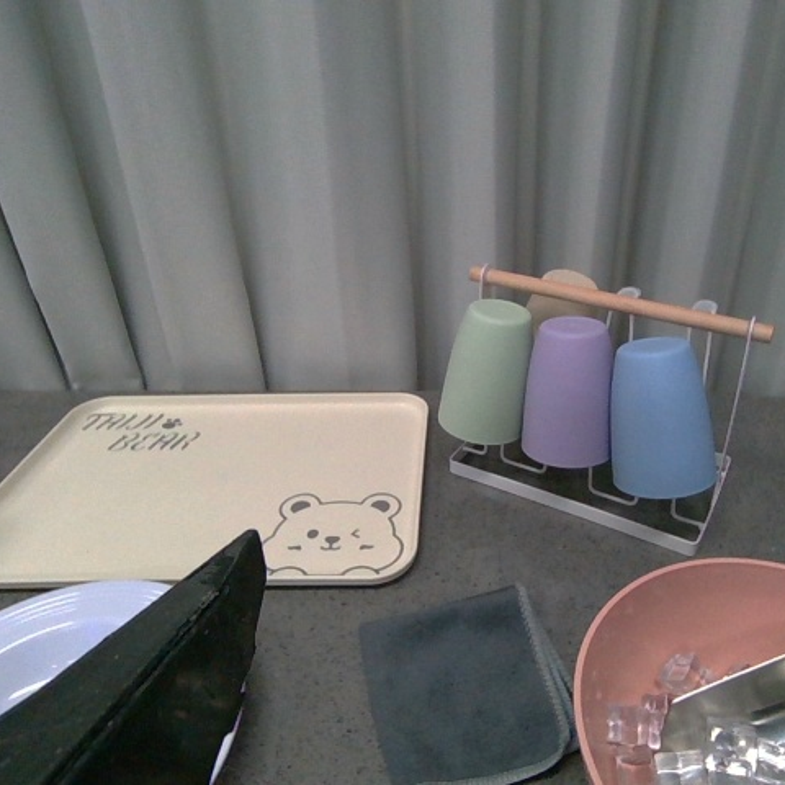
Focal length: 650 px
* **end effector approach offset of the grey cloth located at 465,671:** 201 mm
